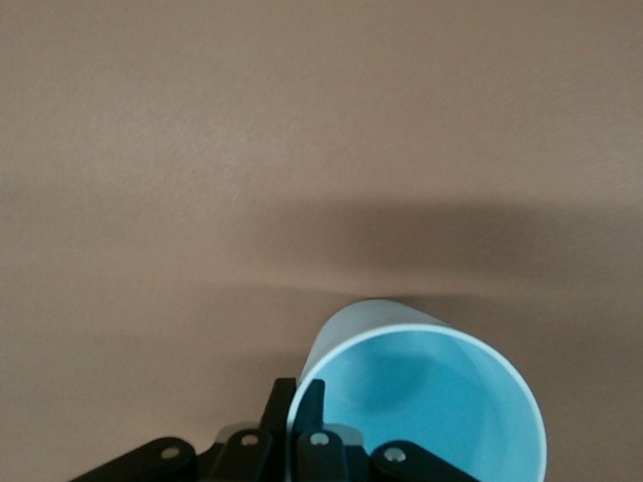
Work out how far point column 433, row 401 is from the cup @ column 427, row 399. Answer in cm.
0.4
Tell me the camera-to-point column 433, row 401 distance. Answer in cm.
19.6
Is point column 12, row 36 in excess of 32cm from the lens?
no
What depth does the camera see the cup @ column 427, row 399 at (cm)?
19.9
